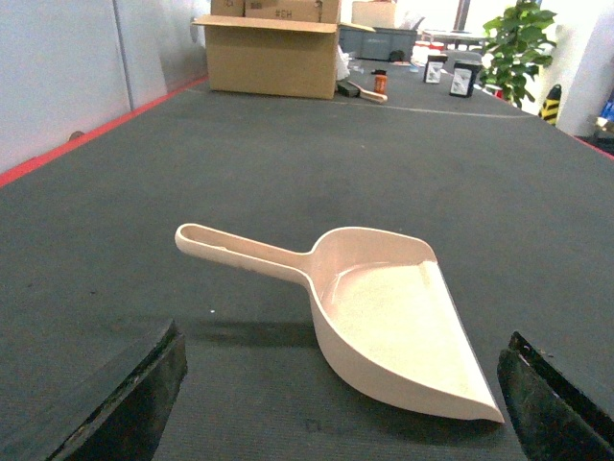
- Estimate depth: point <112, 258>. Reply in plain English.
- The camera is 48.3 centimetres from point <112, 258>.
- distance camera point <100, 334>
Reply in plain English.
- I'd estimate 36.2 centimetres.
- what is distance of point <528, 124> to the camera
Reply in plain English.
- Looks like 121.6 centimetres.
